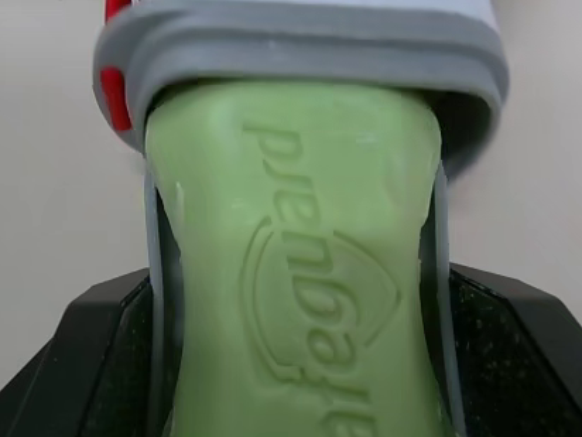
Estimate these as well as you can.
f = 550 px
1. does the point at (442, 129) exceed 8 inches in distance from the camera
no
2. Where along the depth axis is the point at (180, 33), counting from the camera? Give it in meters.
approx. 0.082 meters
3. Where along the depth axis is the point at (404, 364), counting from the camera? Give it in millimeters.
approx. 73 millimeters
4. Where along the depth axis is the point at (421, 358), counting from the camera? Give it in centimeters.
approx. 7.5 centimeters
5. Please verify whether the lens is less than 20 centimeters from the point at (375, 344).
yes
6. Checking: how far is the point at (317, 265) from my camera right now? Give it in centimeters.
approx. 7.3 centimeters
